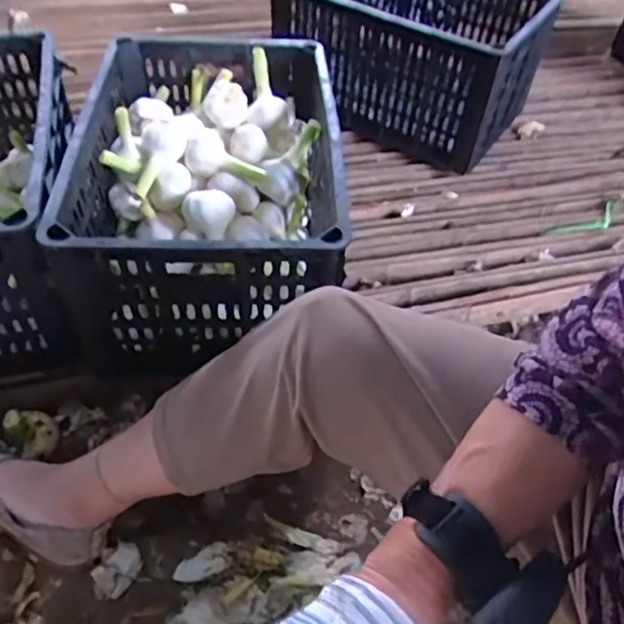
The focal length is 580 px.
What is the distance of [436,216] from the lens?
0.971 metres

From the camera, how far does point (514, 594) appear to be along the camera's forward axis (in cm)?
31.2

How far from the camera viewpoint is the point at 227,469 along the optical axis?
0.548 meters

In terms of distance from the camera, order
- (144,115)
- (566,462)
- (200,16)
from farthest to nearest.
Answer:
1. (200,16)
2. (144,115)
3. (566,462)

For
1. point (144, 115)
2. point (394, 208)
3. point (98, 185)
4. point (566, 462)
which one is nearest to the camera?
point (566, 462)

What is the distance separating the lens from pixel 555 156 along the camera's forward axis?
112.6 cm

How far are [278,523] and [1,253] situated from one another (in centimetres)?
42.0

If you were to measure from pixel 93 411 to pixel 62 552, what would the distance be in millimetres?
191

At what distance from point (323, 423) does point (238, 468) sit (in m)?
0.114

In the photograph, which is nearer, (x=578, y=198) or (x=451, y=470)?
(x=451, y=470)

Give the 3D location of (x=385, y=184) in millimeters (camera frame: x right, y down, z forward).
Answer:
(129, -224, 1017)

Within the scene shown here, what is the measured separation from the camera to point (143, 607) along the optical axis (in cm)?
62.1

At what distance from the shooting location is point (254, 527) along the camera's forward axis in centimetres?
68.9

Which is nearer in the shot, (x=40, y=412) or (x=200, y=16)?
(x=40, y=412)

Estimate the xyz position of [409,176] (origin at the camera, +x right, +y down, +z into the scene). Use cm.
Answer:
(17.4, -24.2, 103.6)

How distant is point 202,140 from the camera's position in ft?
2.385

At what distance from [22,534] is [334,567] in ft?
1.112

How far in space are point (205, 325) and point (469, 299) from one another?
15.28 inches

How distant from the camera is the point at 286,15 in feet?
3.480

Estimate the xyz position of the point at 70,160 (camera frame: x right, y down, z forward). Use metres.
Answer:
(-0.259, -0.163, 0.622)

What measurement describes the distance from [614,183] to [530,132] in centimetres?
20.0

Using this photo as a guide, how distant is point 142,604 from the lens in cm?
62.3

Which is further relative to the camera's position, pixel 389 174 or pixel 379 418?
pixel 389 174
